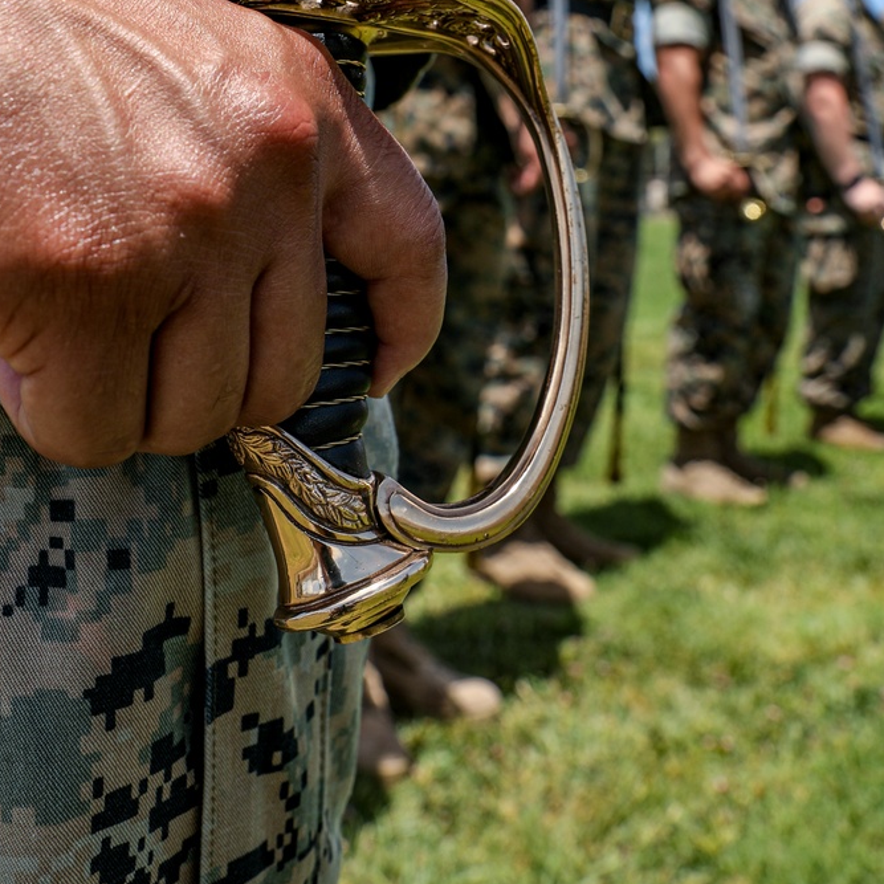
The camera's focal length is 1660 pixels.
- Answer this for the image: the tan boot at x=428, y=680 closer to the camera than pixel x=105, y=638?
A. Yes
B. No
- B. No
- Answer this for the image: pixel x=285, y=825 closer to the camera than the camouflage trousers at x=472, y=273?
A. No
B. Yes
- B. Yes
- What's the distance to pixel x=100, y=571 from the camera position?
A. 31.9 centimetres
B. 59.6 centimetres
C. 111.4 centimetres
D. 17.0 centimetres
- C. 111.4 centimetres
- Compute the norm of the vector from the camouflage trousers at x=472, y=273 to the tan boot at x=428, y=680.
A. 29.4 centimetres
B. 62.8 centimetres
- B. 62.8 centimetres
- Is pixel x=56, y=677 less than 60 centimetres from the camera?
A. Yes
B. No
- B. No
